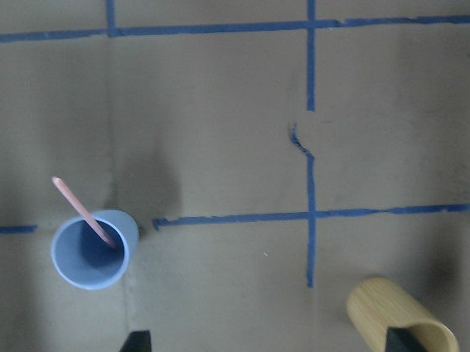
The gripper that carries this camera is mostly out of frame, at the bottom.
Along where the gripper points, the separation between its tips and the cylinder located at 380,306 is 0.28 meters.
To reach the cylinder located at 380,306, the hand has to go right.
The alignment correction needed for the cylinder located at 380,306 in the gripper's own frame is 0.15 meters right and 0.09 meters down.
